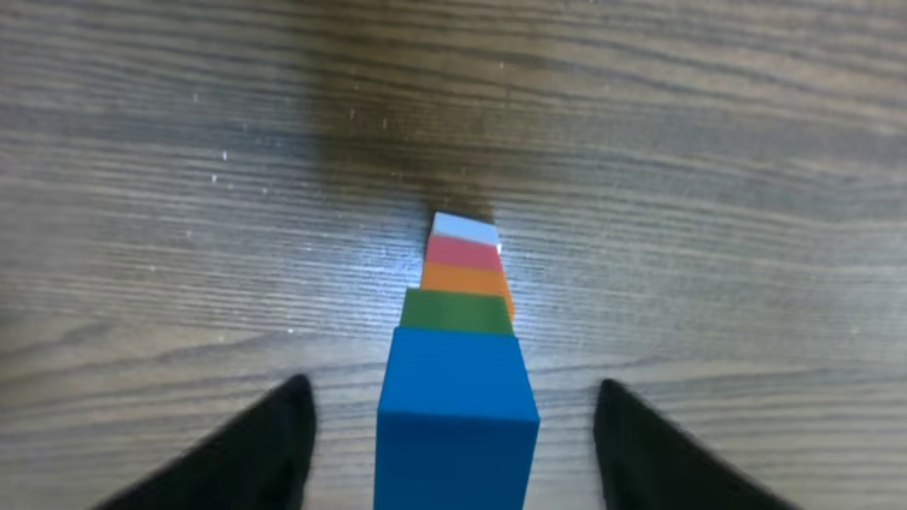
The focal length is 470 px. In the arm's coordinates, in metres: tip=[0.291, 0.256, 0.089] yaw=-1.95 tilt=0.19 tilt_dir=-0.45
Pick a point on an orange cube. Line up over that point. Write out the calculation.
Orange cube: at (466, 278)
Going straight down, the gripper lands at: (452, 257)
Offset right in the image ≈ 0.004 m
Offset up in the image ≈ 0.014 m, after correcting for the viewing angle (in raw pixels, the point is below the landing spot)
Image right, in the arm's axes = (cos(yaw), sin(yaw)) = (cos(-1.95), sin(-1.95)) = (-0.370, -0.929)
Image up, in the arm's axes = (-sin(yaw), cos(yaw)) = (0.929, -0.370)
Move = offset right × image right + offset up × image up = 0.004 × (-0.370, -0.929) + 0.014 × (0.929, -0.370) = (0.012, -0.009) m
New position = tip + move = (0.291, 0.256) + (0.012, -0.009) = (0.303, 0.247) m
Length of the move = √(0.012² + (-0.009)²) = 0.015 m
Lined up to begin with (within 0.02 m)? 0.015 < 0.02, so yes
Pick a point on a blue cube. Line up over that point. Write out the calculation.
Blue cube: at (457, 431)
Going straight down, the gripper lands at: (452, 257)
Offset right in the image ≈ 0.000 m
Offset up in the image ≈ 0.011 m, after correcting for the viewing angle (in raw pixels, the point is below the landing spot)
Image right, in the arm's axes = (cos(yaw), sin(yaw)) = (cos(-1.95), sin(-1.95)) = (-0.370, -0.929)
Image up, in the arm's axes = (-sin(yaw), cos(yaw)) = (0.929, -0.370)
Move = offset right × image right + offset up × image up = 0.000 × (-0.370, -0.929) + 0.011 × (0.929, -0.370) = (0.010, -0.004) m
New position = tip + move = (0.291, 0.256) + (0.010, -0.004) = (0.301, 0.252) m
Length of the move = √(0.010² + (-0.004)²) = 0.011 m
Lined up to begin with (within 0.02 m)? 0.011 < 0.02, so yes
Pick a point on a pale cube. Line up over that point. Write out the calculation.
Pale cube: at (466, 228)
Going straight down, the gripper lands at: (452, 257)
Offset right in the image ≈ 0.005 m
Offset up in the image ≈ 0.016 m
Image right, in the arm's axes = (cos(yaw), sin(yaw)) = (cos(-1.95), sin(-1.95)) = (-0.370, -0.929)
Image up, in the arm's axes = (-sin(yaw), cos(yaw)) = (0.929, -0.370)
Move = offset right × image right + offset up × image up = 0.005 × (-0.370, -0.929) + 0.016 × (0.929, -0.370) = (0.013, -0.011) m
New position = tip + move = (0.291, 0.256) + (0.013, -0.011) = (0.304, 0.245) m
Length of the move = √(0.013² + (-0.011)²) = 0.017 m
Lined up to begin with (within 0.02 m)? 0.017 < 0.02, so yes
